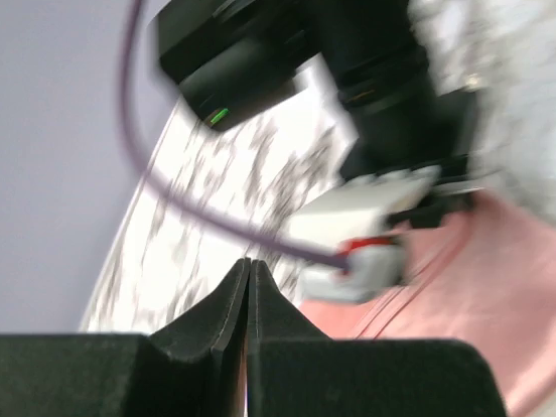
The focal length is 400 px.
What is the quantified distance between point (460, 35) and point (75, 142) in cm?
51.0

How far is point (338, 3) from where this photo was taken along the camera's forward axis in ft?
0.572

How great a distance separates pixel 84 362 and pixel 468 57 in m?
0.399

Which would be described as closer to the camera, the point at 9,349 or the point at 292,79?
the point at 9,349

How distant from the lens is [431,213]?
0.666 feet

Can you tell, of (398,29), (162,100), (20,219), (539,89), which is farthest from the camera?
(162,100)

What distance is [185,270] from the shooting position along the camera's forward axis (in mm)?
525

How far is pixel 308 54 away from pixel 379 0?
0.042m

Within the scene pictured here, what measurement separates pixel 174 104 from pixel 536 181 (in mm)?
539

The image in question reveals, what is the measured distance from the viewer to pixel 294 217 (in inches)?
7.95

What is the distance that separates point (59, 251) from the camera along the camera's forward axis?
0.597m

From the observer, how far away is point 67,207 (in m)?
0.587

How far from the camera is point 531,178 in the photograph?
0.293 m

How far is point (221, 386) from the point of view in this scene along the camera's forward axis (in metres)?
0.059

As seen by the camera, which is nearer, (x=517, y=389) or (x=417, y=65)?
(x=417, y=65)

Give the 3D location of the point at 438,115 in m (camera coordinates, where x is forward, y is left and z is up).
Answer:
(0.210, -0.084, 0.049)

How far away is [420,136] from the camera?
210mm

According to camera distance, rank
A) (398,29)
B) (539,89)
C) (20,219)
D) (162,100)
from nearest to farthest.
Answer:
(398,29) → (539,89) → (20,219) → (162,100)

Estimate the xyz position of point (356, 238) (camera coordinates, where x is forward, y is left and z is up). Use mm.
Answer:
(171, -34, -13)

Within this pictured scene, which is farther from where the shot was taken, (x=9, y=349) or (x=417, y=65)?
(x=417, y=65)

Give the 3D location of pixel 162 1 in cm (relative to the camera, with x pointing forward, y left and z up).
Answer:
(59.9, 17.6, 31.5)

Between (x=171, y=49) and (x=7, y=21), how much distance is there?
42.5cm

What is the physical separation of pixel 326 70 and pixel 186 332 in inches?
6.46
